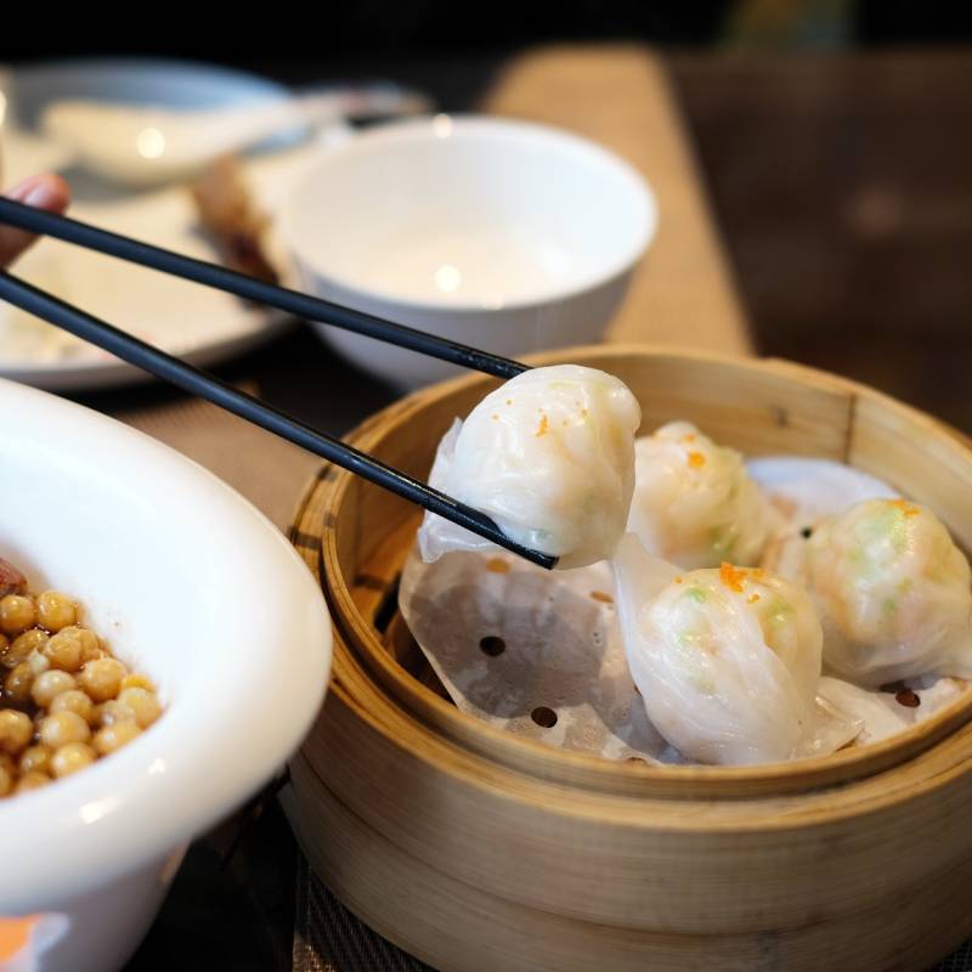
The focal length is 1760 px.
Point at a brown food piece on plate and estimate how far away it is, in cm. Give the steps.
Pixel: (233, 218)
Edges: (212, 164), (261, 280)
Size in the image = √((261 - 212)² + (280 - 164)²) = 126 px
Real size ≈ 3.8 cm
Distance = focal length · real size / size in the image = 1760 · 3.8 / 126 = 53.1 cm
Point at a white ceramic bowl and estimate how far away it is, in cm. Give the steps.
Pixel: (469, 236)
Edges: (283, 239), (651, 232)
Size in the image = √((651 - 283)² + (239 - 232)²) = 368 px
Real size ≈ 11.0 cm
Distance = focal length · real size / size in the image = 1760 · 11.0 / 368 = 52.6 cm
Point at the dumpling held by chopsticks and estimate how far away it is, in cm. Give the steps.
Pixel: (543, 464)
Edges: (419, 542), (638, 406)
Size in the image = √((638 - 419)² + (542 - 406)²) = 258 px
Real size ≈ 5.1 cm
Distance = focal length · real size / size in the image = 1760 · 5.1 / 258 = 34.8 cm
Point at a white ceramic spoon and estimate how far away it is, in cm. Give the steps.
Pixel: (198, 129)
Edges: (56, 140), (428, 103)
Size in the image = √((428 - 56)² + (140 - 103)²) = 374 px
Real size ≈ 12.7 cm
Distance = focal length · real size / size in the image = 1760 · 12.7 / 374 = 59.8 cm
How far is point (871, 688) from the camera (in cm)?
37.9
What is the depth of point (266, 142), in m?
0.613
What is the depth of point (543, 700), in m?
0.376
